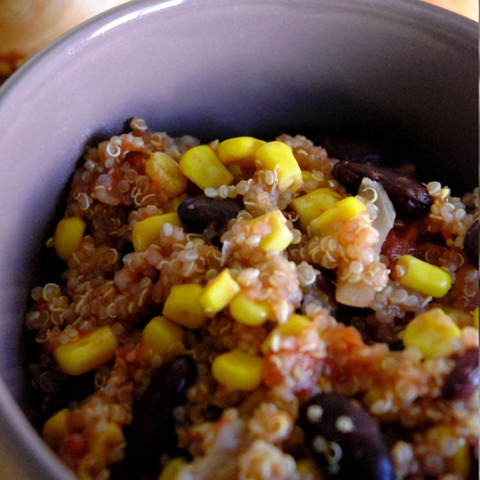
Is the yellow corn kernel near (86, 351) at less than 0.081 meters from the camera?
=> No
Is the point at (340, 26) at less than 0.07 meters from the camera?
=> No
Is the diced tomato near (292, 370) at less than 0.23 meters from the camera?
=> Yes
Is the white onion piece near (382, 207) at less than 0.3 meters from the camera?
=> Yes
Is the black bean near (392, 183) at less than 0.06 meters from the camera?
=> No
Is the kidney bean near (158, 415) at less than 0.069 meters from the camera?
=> No
